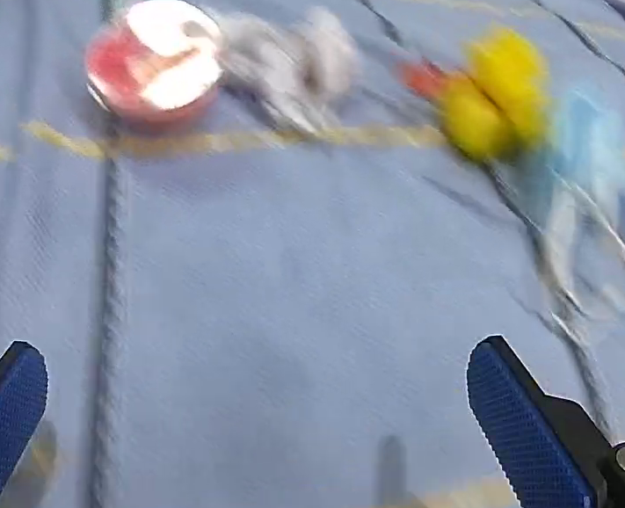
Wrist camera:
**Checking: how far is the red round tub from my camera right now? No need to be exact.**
20 centimetres

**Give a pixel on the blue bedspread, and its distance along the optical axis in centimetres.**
<257, 267>, 19 centimetres

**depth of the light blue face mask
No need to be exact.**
20 centimetres

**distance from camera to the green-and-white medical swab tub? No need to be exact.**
The camera can't see the green-and-white medical swab tub from here.

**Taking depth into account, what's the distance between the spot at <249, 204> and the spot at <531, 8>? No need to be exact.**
30 centimetres

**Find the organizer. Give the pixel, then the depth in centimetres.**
I can't find the organizer in this picture.

